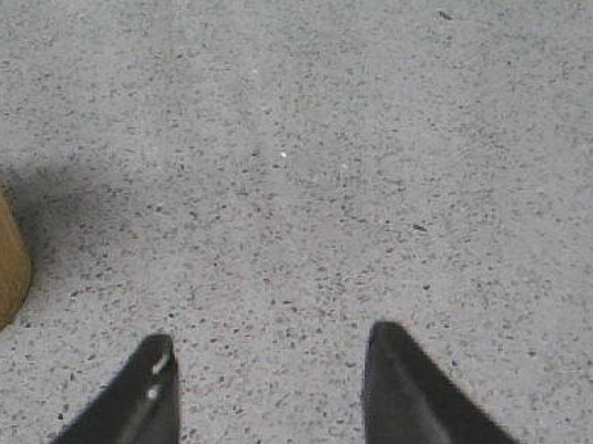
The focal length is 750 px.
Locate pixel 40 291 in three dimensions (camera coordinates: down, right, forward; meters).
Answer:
(0.030, -0.111, 0.326)

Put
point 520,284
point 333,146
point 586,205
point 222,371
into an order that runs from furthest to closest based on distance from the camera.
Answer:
point 333,146, point 586,205, point 520,284, point 222,371

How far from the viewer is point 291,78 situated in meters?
0.421

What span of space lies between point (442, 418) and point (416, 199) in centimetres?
27.4

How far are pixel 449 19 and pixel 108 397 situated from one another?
1.333ft

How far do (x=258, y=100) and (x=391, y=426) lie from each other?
12.95 inches

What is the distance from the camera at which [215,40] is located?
0.449 meters

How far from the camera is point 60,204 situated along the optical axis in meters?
0.362

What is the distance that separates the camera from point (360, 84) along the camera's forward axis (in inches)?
16.34

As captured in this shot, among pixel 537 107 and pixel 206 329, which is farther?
pixel 537 107

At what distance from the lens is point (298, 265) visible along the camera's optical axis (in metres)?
0.332

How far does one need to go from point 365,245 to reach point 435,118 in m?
0.095

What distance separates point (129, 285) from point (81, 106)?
0.134 meters

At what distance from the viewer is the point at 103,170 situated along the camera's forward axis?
14.84 inches

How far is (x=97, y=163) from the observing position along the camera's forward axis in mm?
381

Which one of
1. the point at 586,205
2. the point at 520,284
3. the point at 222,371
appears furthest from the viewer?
the point at 586,205

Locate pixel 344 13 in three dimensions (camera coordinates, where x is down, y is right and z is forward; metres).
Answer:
(-0.130, 0.030, 0.464)

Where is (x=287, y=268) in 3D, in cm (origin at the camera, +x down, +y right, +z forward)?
(2.0, -0.4, 33.1)

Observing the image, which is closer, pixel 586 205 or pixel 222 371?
pixel 222 371

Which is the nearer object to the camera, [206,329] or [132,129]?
[206,329]

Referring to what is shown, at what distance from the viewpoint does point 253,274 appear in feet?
1.080

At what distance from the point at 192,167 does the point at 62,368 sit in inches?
4.76

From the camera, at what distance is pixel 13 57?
446mm
